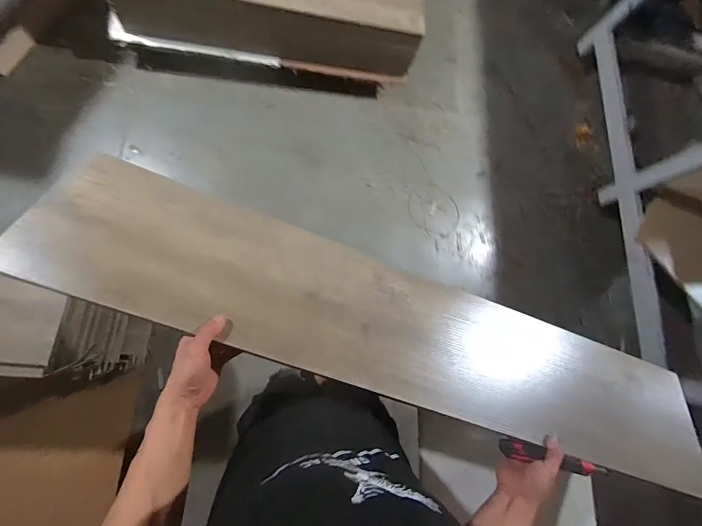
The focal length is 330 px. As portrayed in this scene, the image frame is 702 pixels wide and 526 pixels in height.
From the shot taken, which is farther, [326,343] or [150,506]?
[326,343]

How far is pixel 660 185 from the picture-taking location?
183.2 centimetres

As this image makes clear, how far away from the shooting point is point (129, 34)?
144.5cm

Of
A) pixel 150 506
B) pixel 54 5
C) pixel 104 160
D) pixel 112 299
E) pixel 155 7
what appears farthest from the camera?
pixel 54 5

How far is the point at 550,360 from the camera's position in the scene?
615mm

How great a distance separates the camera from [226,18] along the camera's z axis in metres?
1.463

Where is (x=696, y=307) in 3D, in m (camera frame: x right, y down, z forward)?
(1.664, 0.213, 1.599)

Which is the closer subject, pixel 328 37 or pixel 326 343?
pixel 326 343

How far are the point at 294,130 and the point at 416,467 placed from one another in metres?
1.431

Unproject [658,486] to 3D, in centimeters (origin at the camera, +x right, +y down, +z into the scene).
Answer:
(52.2, 37.9, 56.6)

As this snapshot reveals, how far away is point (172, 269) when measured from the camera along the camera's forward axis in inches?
20.69

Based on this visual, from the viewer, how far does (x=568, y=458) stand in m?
0.538

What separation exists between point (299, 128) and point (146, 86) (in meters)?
0.756

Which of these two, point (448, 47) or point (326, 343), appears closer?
point (326, 343)

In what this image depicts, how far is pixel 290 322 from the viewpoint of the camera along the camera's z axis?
0.533 m

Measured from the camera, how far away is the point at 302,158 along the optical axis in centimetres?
162.1

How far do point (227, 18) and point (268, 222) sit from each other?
4.491 feet

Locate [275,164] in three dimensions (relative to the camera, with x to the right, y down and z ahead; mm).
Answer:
(-364, -474, 1608)

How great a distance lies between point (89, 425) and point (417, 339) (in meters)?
1.163

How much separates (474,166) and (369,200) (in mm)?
572

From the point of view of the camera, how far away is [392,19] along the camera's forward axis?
4.910 feet

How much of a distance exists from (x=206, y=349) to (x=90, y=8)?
200.4cm

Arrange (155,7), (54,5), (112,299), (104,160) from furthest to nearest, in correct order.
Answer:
(54,5)
(155,7)
(104,160)
(112,299)
